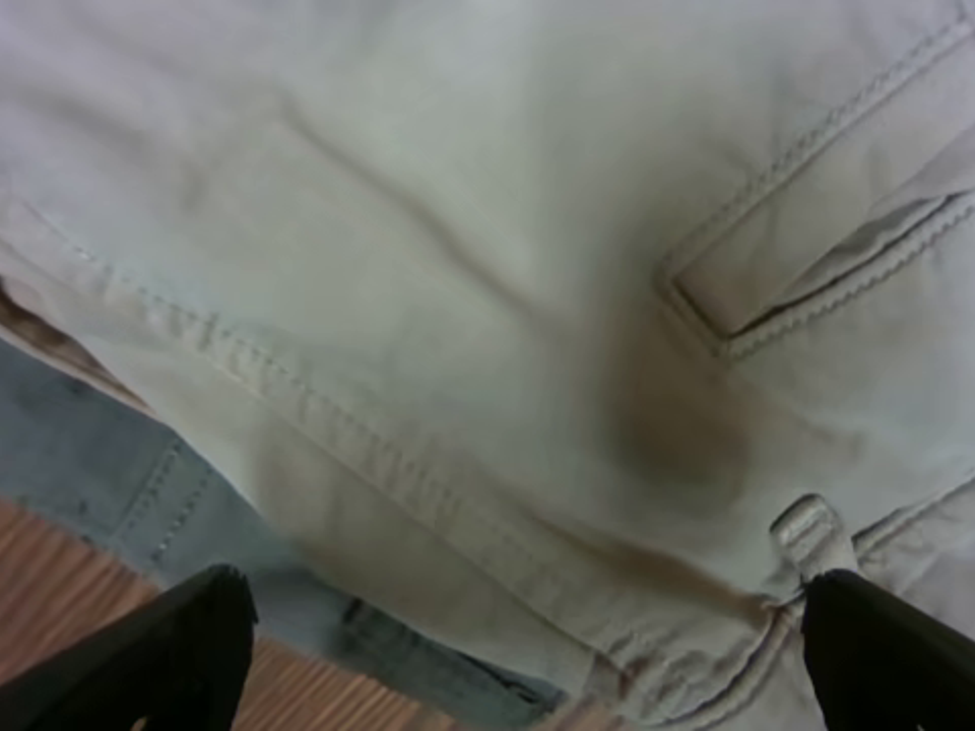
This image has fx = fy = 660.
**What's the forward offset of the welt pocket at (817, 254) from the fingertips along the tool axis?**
3.0 cm

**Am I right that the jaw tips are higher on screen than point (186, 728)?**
yes

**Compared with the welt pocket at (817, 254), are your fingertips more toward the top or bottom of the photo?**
bottom

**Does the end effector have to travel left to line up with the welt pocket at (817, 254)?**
no

